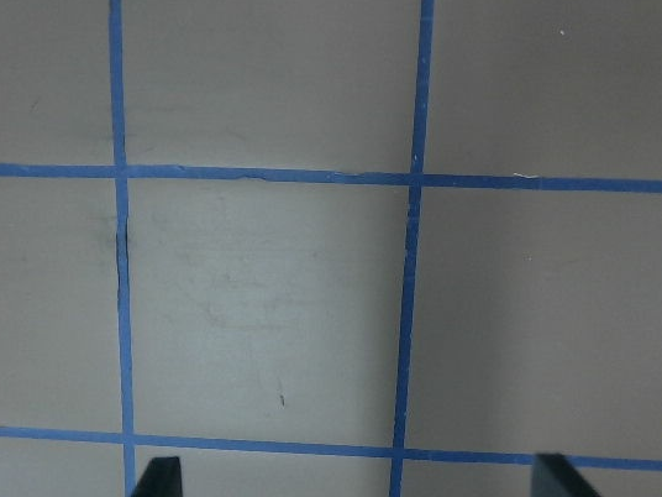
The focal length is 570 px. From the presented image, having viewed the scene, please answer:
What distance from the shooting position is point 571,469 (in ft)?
0.442

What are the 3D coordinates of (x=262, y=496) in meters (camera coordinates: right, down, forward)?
(-0.062, 0.224, 0.510)

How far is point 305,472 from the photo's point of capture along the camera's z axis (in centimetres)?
50.6

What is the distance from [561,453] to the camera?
0.499 metres

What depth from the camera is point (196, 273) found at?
477 millimetres

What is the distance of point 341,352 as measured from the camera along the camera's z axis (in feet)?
1.597

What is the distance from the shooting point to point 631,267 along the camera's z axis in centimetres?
47.2

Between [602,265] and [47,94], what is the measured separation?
0.469m

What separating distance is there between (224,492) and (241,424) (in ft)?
0.226

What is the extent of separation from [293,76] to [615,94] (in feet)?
0.817

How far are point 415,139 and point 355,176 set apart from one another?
5.6 centimetres

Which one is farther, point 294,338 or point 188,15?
point 294,338

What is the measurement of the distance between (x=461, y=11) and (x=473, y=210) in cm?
15.2

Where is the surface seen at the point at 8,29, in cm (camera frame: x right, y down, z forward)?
(-25.6, -17.4, 44.6)

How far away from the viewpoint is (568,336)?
0.482 m

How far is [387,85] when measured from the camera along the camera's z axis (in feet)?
1.477

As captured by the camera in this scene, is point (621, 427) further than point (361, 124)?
Yes

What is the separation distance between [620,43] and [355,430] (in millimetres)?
376

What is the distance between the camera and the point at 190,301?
481mm

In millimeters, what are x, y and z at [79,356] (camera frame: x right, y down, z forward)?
(-220, 95, 490)

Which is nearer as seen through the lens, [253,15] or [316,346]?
[253,15]
